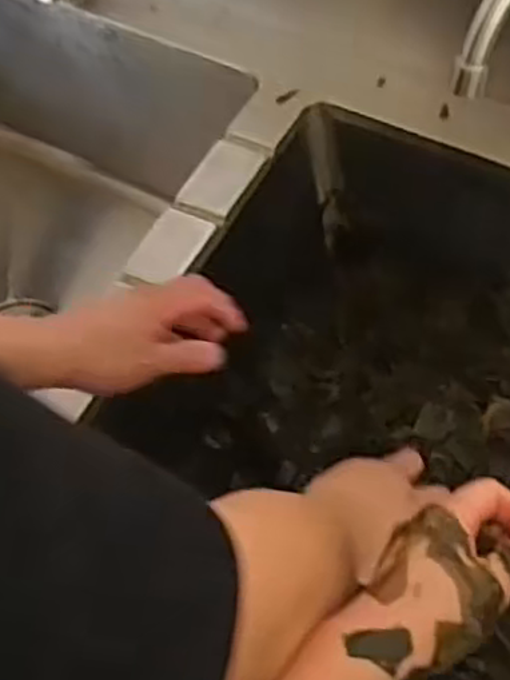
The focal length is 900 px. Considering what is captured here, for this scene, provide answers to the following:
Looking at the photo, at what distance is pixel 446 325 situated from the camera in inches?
35.34

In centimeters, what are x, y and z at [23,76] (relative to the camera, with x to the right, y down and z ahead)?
(-26.3, -29.9, 114.1)

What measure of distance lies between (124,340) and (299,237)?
0.37 m

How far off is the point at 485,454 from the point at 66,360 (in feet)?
1.34

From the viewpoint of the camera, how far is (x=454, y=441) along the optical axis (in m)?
0.81

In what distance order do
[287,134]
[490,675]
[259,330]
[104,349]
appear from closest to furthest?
[104,349] < [490,675] < [287,134] < [259,330]

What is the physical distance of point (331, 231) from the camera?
970 mm

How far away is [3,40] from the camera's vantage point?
109.7 cm

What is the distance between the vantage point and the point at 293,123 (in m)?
0.83

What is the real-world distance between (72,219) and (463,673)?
77.2 cm

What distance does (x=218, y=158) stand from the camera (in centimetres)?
82.5

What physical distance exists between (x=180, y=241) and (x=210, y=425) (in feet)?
0.72

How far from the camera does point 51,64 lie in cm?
108.3

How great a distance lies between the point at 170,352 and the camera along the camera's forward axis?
0.63 metres

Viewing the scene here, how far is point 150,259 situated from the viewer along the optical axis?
76.0 centimetres

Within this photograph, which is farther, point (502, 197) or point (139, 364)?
point (502, 197)

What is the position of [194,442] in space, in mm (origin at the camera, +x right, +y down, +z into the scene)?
(-59, 104, 909)

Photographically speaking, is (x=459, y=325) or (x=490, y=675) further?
(x=459, y=325)

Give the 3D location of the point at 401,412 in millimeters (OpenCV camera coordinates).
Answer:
(139, 69, 842)

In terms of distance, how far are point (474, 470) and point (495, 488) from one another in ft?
1.23

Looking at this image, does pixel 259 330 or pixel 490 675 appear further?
pixel 259 330

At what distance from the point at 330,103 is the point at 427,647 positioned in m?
0.58

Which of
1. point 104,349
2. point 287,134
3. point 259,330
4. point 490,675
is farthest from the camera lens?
point 259,330
